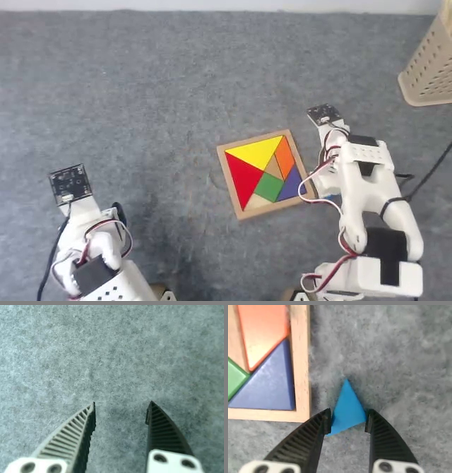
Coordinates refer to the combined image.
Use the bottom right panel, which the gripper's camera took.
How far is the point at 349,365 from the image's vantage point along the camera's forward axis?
0.370ft

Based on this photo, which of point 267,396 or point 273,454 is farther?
point 267,396

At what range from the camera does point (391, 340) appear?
0.345 ft

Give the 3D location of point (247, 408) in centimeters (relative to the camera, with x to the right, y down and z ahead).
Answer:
(-6.9, 1.6, 12.2)

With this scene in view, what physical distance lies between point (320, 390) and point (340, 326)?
0.048 metres

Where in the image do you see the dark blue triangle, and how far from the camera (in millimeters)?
[274, 382], 115 millimeters

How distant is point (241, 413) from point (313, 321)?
3.47 inches

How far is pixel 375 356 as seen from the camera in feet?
0.360

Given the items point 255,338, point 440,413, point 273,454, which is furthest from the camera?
point 440,413

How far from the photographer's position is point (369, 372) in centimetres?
11.5

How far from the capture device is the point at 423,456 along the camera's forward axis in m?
0.147

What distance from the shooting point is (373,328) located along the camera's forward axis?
10.2 centimetres

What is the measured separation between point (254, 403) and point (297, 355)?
0.051 meters

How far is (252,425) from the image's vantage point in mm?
133

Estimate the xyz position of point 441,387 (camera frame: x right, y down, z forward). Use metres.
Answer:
(0.077, 0.000, 0.119)

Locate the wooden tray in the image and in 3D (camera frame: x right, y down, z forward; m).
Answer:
(301,357), at (-0.025, -0.020, 0.108)

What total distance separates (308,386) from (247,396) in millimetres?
46

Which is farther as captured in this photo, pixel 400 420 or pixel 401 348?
pixel 400 420

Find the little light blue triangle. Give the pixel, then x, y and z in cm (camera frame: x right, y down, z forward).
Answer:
[347,401], at (0.7, 1.1, 11.9)

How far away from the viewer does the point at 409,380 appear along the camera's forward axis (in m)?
0.117
